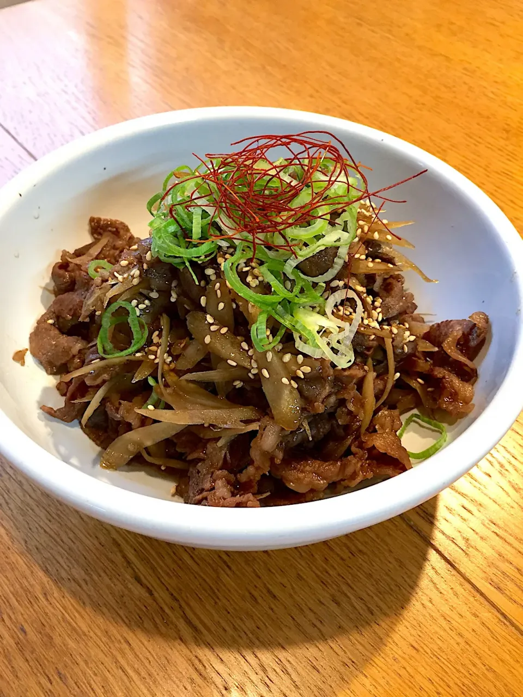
**Please tell me the depth of the red chili thread as seen from the camera.**
Approx. 23.1 cm.

**Please tell me the depth of the scallion garnish mound as seen from the camera.**
Approx. 21.7 cm.

**Please tell me the depth of the food in bowl as seen from the camera.**
Approx. 20.6 cm.

**Please tell me the depth of the spot at (50, 378) as seen from the camera.**
Approx. 23.9 cm.

**Please tell me the depth of the spot at (464, 334) as seen from the camera.**
Approx. 23.3 cm.

**Please tell me the depth of the spot at (109, 586) as seen from the camera.**
Approx. 21.0 cm.

